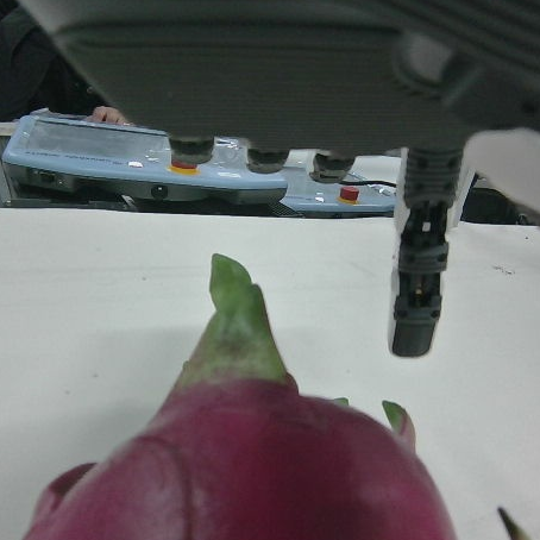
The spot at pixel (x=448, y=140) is 17.0 centimetres above the tabletop.
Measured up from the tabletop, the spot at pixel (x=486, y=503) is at 0.0 centimetres.
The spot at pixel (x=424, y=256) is 13.0 centimetres above the tabletop.
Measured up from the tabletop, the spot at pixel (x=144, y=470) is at 9.2 centimetres.
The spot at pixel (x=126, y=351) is 0.0 centimetres above the tabletop.
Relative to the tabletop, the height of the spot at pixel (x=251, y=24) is 18.1 centimetres.
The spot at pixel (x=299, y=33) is 18.1 centimetres above the tabletop.
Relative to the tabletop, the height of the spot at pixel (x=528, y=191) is 16.6 centimetres.
